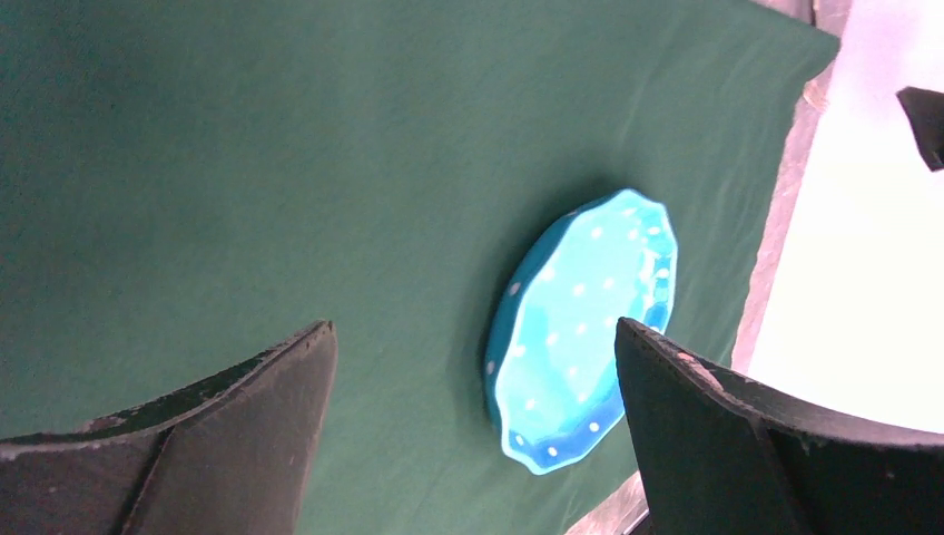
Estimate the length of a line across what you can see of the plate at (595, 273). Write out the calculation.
Actual span ≈ 18.3 cm
Edges: (512, 457), (641, 195)
Span in pixels = √((641 − 512)² + (457 − 195)²) = 292 px
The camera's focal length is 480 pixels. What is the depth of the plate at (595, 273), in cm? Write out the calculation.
Depth = focal length × actual span ÷ span in pixels = 480 × 18.3 ÷ 292 = 30.1 cm
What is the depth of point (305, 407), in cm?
12.2
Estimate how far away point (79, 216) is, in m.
0.135
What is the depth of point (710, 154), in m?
0.412
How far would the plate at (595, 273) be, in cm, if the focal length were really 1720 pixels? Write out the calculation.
Depth = focal length × actual span ÷ span in pixels = 1720 × 18.3 ÷ 292 = 107.8 cm
